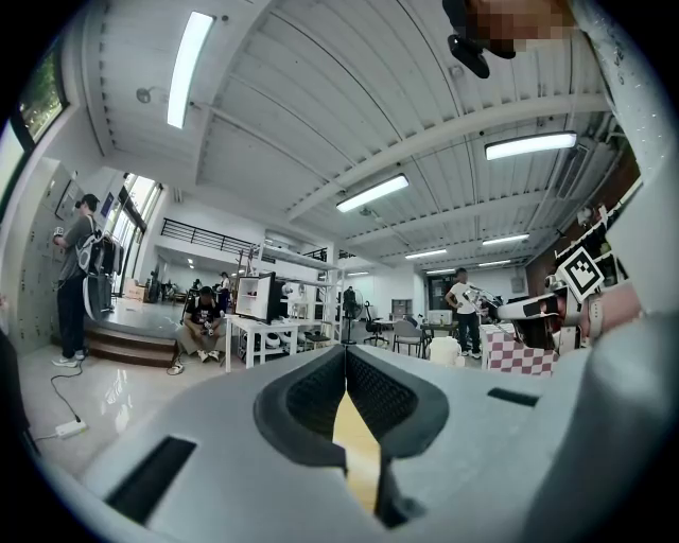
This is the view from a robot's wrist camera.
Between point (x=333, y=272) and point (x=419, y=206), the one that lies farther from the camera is point (x=333, y=272).
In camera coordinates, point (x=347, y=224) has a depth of 12.4 feet.
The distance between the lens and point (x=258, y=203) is 9.4 feet.
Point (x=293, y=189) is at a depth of 8.5 feet.
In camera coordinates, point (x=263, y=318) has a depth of 4.2 feet.
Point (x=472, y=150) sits 4.7 feet from the camera.
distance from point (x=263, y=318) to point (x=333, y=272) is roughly 9.0 feet
